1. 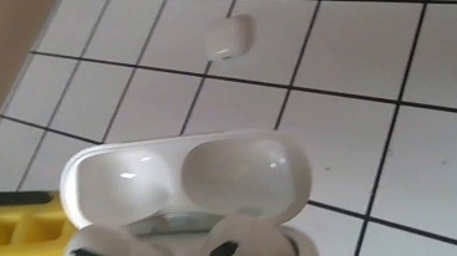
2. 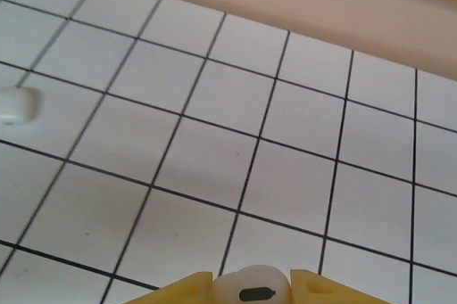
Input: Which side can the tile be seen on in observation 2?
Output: left
